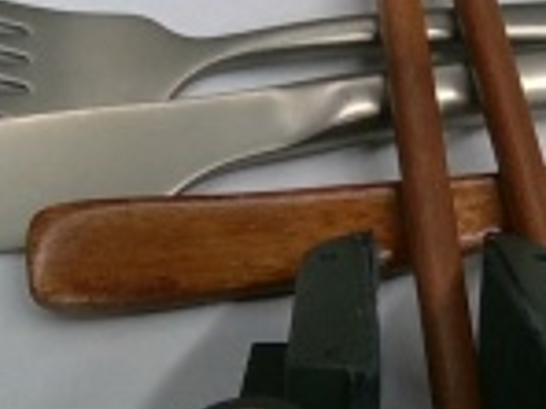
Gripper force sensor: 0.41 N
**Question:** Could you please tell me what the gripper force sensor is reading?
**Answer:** The gripper force sensor reads 0.41 N.

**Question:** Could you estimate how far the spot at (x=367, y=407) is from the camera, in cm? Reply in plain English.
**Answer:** From the viewpoint of this photo, the spot at (x=367, y=407) is 7.2 cm away.

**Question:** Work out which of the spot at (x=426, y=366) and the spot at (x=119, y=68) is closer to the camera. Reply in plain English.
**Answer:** For the spot at (x=426, y=366) versus the spot at (x=119, y=68), closer to the camera is the spot at (x=426, y=366).

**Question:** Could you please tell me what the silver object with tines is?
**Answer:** A fork

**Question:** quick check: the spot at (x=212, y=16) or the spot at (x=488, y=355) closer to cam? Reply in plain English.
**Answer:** Looking at the spot at (x=212, y=16) and the spot at (x=488, y=355), the camera sits closer to the spot at (x=488, y=355).

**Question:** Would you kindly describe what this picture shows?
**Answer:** A dark gripper is near two brown chopsticks that cross over a wooden piece, a metal knife and a metal fork on a pale surface.

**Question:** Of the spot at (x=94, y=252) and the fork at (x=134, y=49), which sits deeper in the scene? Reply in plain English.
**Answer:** Of the spot at (x=94, y=252) and the fork at (x=134, y=49), the one with the larger depth is the fork at (x=134, y=49).

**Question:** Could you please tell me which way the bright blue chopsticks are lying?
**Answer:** The chopsticks are actually brown, not bright blue, and they lie across the other items.

